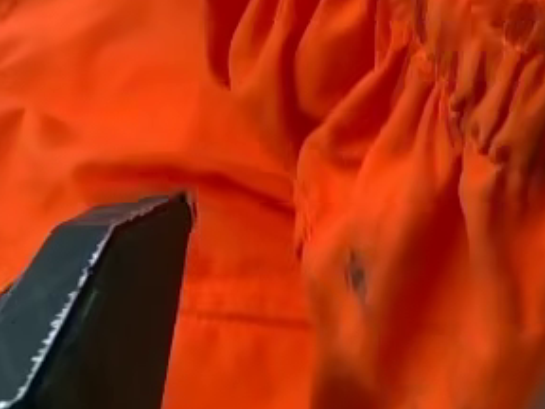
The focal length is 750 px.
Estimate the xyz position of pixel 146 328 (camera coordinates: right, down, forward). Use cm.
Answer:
(-1.3, 1.3, 8.4)

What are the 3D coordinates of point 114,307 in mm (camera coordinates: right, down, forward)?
(-15, 10, 74)

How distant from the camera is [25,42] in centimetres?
27.6

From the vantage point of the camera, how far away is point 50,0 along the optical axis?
290mm

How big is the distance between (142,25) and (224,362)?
0.13 meters

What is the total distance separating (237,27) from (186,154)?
0.04 meters

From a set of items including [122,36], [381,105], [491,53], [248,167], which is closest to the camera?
[491,53]

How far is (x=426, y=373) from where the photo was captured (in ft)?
0.36

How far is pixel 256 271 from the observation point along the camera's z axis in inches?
7.25

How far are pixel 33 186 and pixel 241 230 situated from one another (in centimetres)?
7.4

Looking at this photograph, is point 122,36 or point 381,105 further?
point 122,36

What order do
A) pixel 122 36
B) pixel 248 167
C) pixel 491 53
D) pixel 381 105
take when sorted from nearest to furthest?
pixel 491 53, pixel 381 105, pixel 248 167, pixel 122 36

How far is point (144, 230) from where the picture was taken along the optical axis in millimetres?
85

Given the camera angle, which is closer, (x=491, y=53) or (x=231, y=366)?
(x=491, y=53)

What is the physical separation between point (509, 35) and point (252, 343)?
0.11m

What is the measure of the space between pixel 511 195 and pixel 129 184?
0.422 ft

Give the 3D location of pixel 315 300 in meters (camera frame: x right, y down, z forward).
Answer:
(0.007, 0.016, 0.124)

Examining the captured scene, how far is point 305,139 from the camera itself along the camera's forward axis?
0.517 ft

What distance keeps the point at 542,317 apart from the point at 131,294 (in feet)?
0.18

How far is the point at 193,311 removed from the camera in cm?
18.9

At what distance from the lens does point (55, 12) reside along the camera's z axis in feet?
0.92

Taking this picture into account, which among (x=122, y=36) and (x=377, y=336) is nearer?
(x=377, y=336)

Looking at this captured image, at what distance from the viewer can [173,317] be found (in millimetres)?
96
